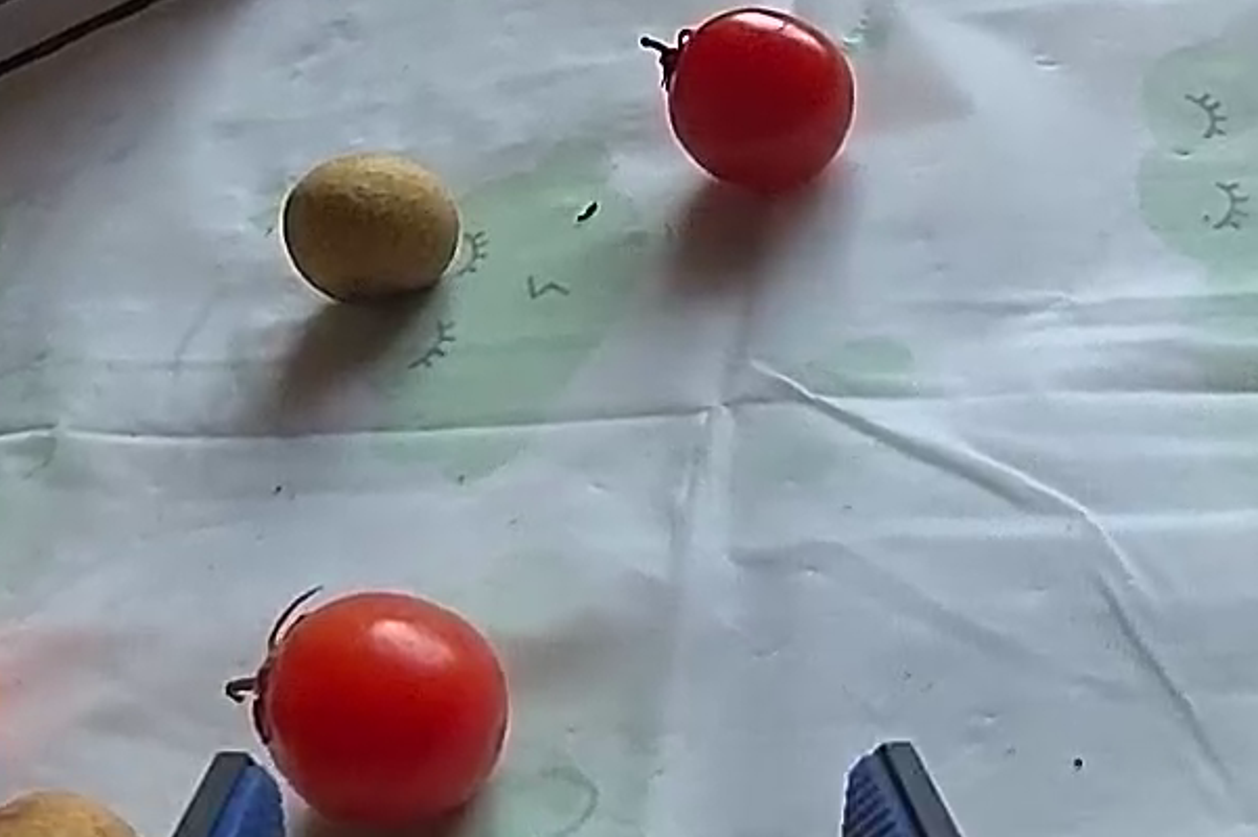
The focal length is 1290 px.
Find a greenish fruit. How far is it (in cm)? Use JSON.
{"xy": [371, 231], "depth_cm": 20.0}
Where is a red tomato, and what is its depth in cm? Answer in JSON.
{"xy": [388, 712], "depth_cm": 13.5}
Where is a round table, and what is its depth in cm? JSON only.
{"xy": [1204, 532], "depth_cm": 13.6}
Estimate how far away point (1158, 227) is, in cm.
16.9
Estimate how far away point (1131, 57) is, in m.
0.19
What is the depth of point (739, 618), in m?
0.15
